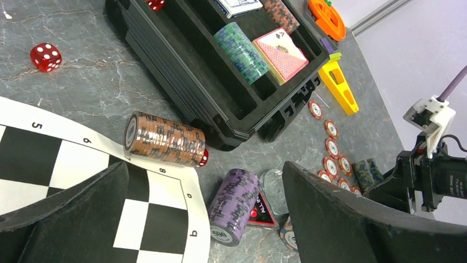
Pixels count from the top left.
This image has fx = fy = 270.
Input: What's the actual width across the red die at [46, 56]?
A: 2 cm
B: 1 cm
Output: A
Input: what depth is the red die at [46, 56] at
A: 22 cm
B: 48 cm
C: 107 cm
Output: A
